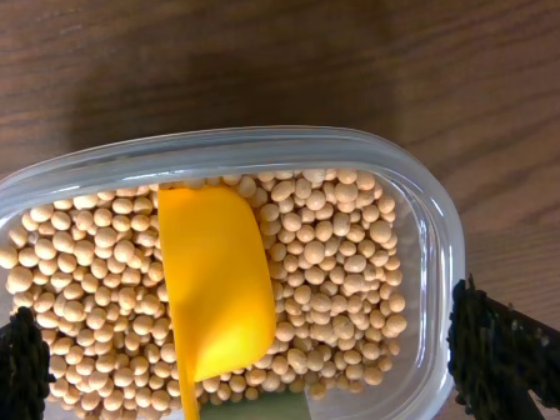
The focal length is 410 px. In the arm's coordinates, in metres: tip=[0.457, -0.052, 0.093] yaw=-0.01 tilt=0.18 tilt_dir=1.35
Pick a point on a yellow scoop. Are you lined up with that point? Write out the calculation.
Yellow scoop: pixel (214, 255)
Where the gripper would land: (229, 278)
Offset right in the image: about -0.005 m
Offset up in the image: about 0.007 m
Image right, in the arm's axes = (cos(yaw), sin(yaw)) = (cos(-0.01), sin(-0.01)) = (1.000, -0.010)
Image up, in the arm's axes = (-sin(yaw), cos(yaw)) = (0.010, 1.000)
Move = offset right * image right + offset up * image up = -0.005 * (1.000, -0.010) + 0.007 * (0.010, 1.000) = (-0.005, 0.007) m
Goal = tip + move = (0.457, -0.052) + (-0.005, 0.007) = (0.452, -0.045) m
Length of the move = sqrt((-0.005)^2 + 0.007^2) = 0.009 m
Lined up (within 0.02 m)? 0.009 < 0.02, so yes
